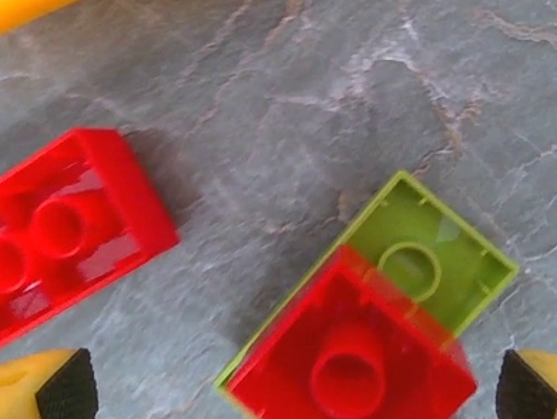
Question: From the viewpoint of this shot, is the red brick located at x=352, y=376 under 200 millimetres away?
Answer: yes

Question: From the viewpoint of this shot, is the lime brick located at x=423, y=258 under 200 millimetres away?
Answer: yes

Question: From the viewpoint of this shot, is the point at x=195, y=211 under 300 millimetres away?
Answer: yes

